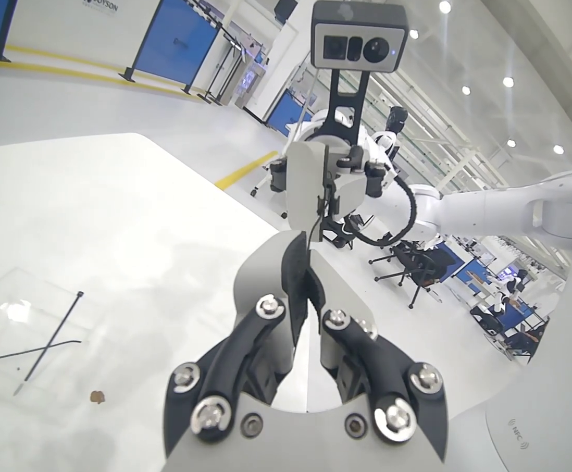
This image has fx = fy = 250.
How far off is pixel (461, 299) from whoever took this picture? Somewhere near 4389 mm.
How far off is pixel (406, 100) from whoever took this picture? Somewhere near 5054 mm.
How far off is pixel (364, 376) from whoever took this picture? Somewhere near 71 mm.
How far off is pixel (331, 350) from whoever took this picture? Somewhere near 86 mm.
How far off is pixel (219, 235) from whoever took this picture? Somewhere near 549 mm.
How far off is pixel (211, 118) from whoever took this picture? Somewhere near 3725 mm.
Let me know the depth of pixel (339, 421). Roughly 55 mm.
